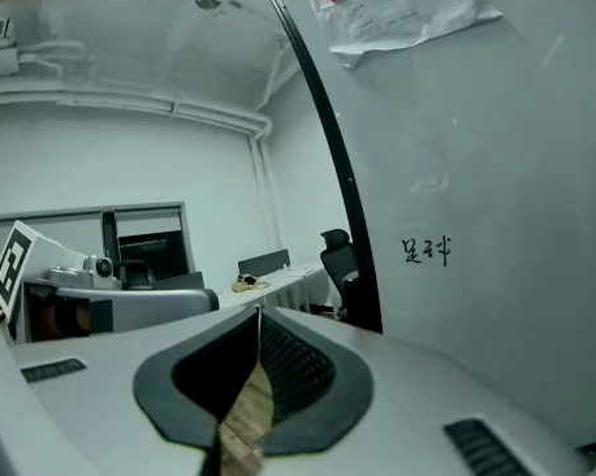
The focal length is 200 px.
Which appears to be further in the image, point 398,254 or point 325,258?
point 325,258

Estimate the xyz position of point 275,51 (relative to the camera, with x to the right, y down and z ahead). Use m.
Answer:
(-0.203, -2.433, 1.879)

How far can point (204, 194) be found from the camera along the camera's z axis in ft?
6.757

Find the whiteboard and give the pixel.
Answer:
(499, 208)

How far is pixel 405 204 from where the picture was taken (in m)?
0.197

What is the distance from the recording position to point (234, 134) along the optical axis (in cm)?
243.0

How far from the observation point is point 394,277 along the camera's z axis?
0.216 metres

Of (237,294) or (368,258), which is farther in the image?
(237,294)

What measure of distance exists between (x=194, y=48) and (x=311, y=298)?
363.6cm

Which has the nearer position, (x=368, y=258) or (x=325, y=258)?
(x=368, y=258)

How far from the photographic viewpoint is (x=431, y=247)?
0.189m

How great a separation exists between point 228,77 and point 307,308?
3540 millimetres

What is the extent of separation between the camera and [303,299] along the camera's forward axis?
282.5 centimetres

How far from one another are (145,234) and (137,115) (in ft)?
4.493

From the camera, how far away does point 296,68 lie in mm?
2063

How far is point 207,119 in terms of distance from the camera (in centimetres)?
190.9

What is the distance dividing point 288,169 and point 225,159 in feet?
2.846

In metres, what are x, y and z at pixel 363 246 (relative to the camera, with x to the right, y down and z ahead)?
(0.078, 0.011, 0.232)
